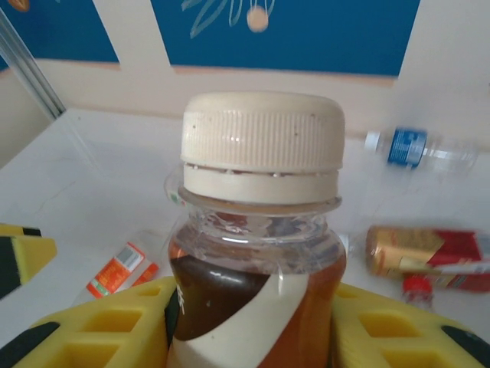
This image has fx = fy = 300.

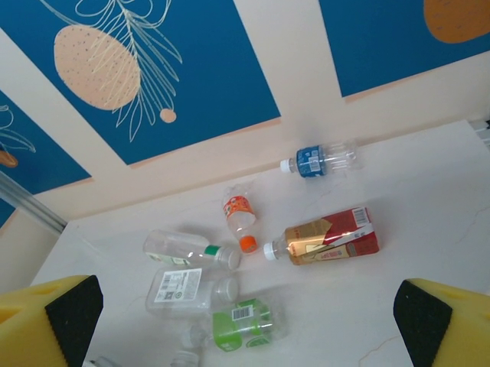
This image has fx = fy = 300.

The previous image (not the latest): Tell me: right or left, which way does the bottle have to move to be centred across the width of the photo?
left

